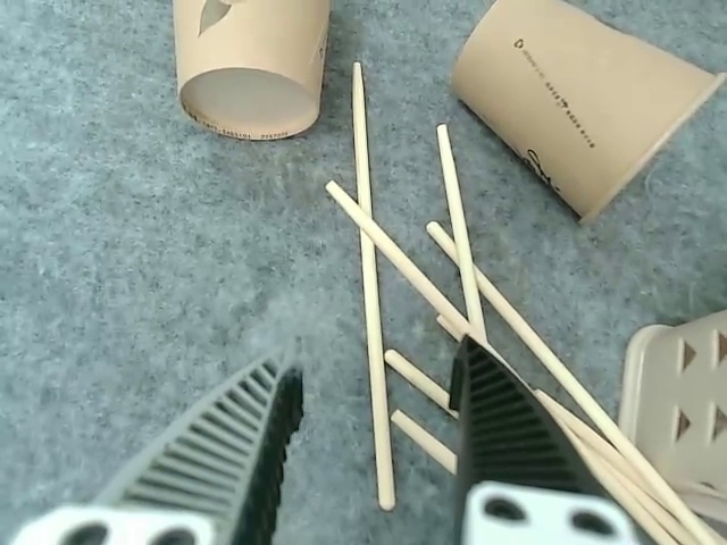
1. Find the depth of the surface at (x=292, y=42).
approximately 18.2 cm
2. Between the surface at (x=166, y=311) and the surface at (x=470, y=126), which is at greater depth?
the surface at (x=470, y=126)
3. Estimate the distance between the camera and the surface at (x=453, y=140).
approximately 23.2 cm
